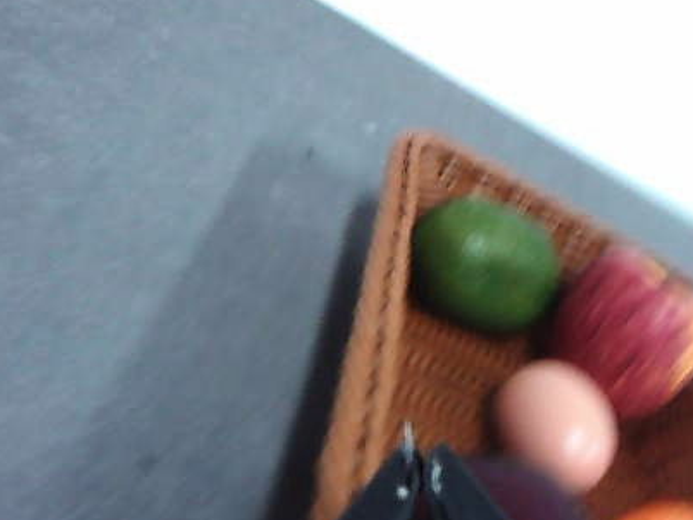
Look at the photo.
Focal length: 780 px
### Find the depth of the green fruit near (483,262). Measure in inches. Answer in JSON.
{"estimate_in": 13.5}

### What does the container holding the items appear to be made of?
Woven wicker or rattan-like material

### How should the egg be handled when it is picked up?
Gently, with a light grip

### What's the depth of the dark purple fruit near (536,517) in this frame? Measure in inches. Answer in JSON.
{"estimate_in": 8.0}

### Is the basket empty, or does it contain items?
The basket contains several items.

